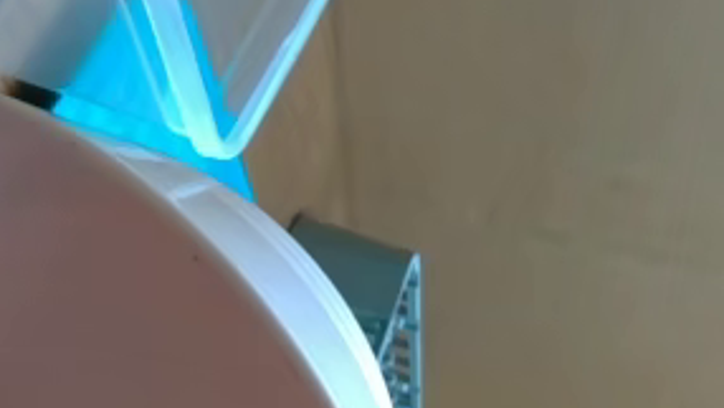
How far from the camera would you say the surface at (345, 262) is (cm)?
Approx. 65.7cm
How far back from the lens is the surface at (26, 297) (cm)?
Approx. 12.7cm
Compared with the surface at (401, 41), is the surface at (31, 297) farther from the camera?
No
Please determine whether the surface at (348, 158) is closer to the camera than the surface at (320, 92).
No
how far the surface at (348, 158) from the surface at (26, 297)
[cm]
Approx. 65.2cm
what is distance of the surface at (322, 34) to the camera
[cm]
Approx. 63.3cm
